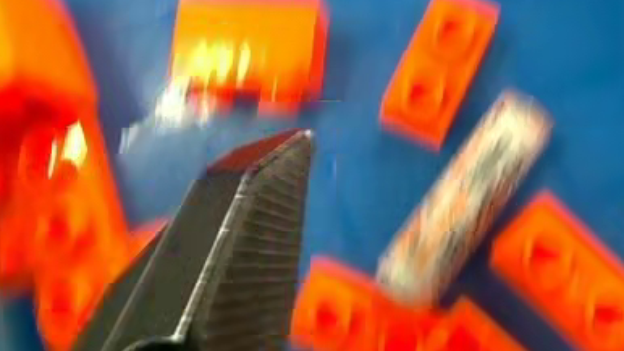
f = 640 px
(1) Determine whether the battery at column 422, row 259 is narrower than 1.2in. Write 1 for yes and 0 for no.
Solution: 1
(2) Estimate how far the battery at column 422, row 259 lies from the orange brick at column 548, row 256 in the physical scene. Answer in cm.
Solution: My estimate is 2.7cm.
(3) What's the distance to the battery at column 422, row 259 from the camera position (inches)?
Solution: About 5.3in from the camera.
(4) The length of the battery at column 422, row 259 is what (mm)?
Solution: Probably 55mm.
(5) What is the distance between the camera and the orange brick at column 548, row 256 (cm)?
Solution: Roughly 13.4cm from the viewpoint.
